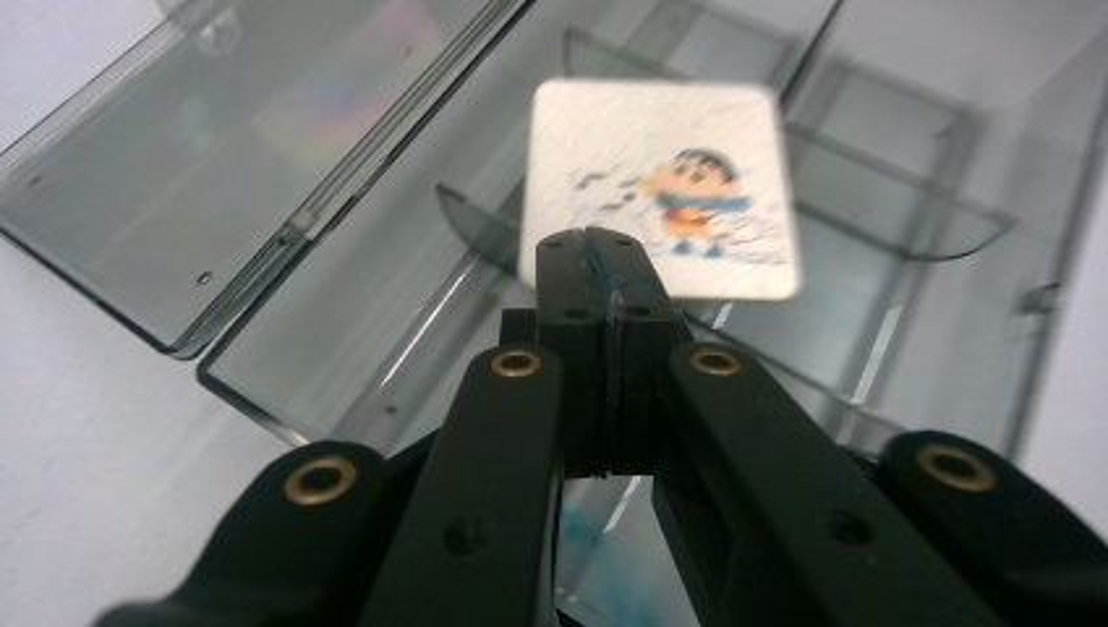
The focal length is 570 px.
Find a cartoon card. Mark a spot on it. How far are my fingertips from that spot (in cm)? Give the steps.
Where the fingertips would meet: pixel (579, 289), depth: about 10.8 cm
Cartoon card: pixel (657, 165), depth: about 12.8 cm
Forward = object depth - fingertip depth = 12.8 - 10.8 = 2.0 cm
Right of the fingertips: about 1.8 cm
Down from the fingertips: about -2.9 cm
Total distance = sqrt(forward^2 + right^2 + down^2) = sqrt(2.0^2 + 1.8^2 + (-2.9)^2) = 4.0 cm
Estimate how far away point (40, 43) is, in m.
0.185
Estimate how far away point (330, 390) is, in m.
0.140
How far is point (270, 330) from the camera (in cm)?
14.6
